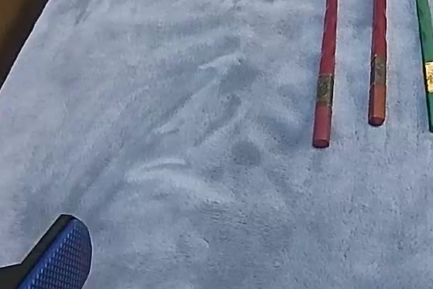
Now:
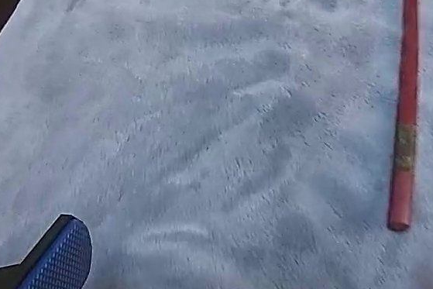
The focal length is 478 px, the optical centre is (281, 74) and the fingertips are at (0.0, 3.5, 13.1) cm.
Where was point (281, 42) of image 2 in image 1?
[233, 28]
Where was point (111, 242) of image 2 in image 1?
[116, 176]
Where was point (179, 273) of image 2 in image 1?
[164, 190]
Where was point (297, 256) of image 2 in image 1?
[247, 169]
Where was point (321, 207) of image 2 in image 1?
[263, 135]
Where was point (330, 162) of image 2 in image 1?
[270, 106]
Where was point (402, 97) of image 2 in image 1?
[323, 56]
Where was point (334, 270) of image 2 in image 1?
[274, 177]
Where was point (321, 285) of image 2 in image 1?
[265, 188]
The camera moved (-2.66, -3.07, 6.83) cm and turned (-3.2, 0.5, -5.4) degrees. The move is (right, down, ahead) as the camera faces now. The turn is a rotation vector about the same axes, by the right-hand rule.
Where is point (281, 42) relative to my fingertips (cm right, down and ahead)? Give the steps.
Match in image 1: (233, 28)
Lens distortion: small
Corrected for the turn = (233, 28) rotated by (3.2, -0.5, 5.4) degrees = (234, -4)
Parallax in x = 234 − 281 = -47 px
Pixels from centre = 234 − 281 = -47 px
Depth = (focal length × move right − pixels from centre × move ahead) ÷ parallax = (478 × (-2.66) − (-47) × 6.83) ÷ (-47) = (-1271.48 − (-321.01)) ÷ (-47) = -950.47 ÷ (-47) = 20.2 cm
Right of the camera = (x − centre x) × depth ÷ focal length = (281 − 281) × 20.2 ÷ 478 = 0.0 cm
Down from the camera = (y − centre y) × depth ÷ focal length = (42 − 74) × 20.2 ÷ 478 = -1.4 cm
From the fingertips = (right, down, depth) − fingertips = (0.0, -1.4, 20.2) − (0.0, 3.5, 13.1) = (0.0, -4.9, 7.1) cm
If I closed now, would that point be between the fingertips? no
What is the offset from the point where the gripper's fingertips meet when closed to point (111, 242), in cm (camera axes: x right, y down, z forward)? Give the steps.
Match in image 1: (116, 176)
Lens distortion: too large to triangulate
Estimated depth ≈ 15.7 cm
Right of the camera ≈ -6.1 cm
Down from the camera ≈ 6.1 cm
From the fingertips = (right, down, depth) − fingertips = (-6.1, 6.1, 15.7) − (0.0, 3.5, 13.1) = (-6.1, 2.6, 2.6) cm
If I closed now, would that point be between the fingertips? no
